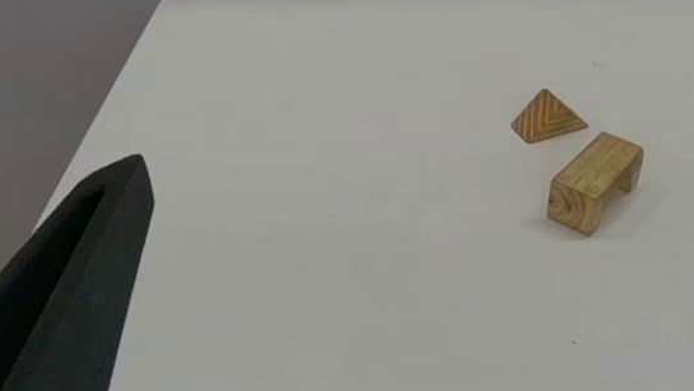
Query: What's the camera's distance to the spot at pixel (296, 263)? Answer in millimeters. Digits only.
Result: 465
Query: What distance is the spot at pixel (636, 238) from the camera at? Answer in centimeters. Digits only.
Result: 45.9
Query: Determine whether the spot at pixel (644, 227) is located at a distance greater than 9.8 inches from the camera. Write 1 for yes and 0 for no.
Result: 1
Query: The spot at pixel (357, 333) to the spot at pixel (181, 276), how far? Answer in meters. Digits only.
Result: 0.109
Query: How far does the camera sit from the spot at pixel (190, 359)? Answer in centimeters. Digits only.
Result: 41.6
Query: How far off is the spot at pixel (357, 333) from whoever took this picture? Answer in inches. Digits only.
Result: 16.6
